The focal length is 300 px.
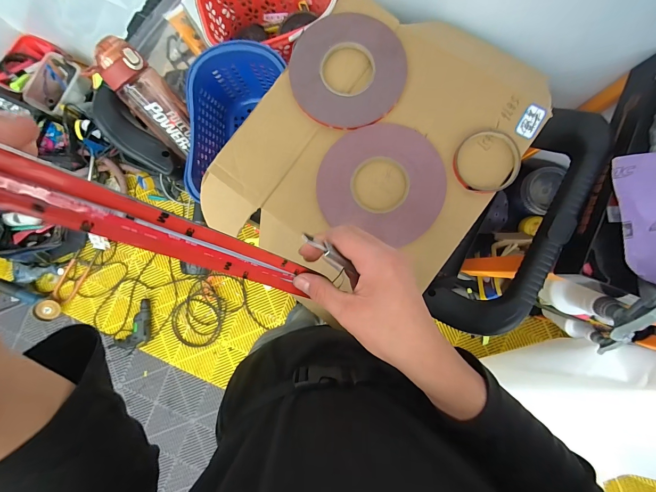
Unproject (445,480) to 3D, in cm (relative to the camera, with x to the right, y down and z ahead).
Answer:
(8.1, 16.2, 20.7)

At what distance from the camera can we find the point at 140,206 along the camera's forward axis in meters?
0.16

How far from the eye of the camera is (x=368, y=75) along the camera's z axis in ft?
1.47

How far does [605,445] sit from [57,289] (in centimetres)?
237.6

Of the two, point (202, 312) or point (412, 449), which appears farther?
point (202, 312)

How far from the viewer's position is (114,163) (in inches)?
55.70

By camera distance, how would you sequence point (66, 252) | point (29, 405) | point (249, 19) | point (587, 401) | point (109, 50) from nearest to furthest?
point (29, 405) < point (109, 50) < point (249, 19) < point (587, 401) < point (66, 252)

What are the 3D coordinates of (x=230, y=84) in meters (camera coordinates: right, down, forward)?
(-0.173, -0.288, 0.536)

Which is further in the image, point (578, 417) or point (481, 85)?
point (578, 417)

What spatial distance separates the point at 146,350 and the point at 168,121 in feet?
4.12

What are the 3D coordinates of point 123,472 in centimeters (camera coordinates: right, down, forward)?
(-16.5, 18.3, 24.2)

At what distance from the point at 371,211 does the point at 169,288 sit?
1308 millimetres

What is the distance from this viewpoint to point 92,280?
4.747 ft

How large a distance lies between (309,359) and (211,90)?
462 mm

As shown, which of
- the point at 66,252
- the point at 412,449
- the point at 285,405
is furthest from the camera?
the point at 66,252

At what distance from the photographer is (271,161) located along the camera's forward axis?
1.455 ft

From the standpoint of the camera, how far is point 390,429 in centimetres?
24.6

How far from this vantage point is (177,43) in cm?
51.9

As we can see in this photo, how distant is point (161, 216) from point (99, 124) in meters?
0.46

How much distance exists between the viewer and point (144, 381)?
1458mm

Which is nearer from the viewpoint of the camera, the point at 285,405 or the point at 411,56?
the point at 285,405

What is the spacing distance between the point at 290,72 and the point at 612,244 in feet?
1.72

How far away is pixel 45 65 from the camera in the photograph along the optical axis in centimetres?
135.4
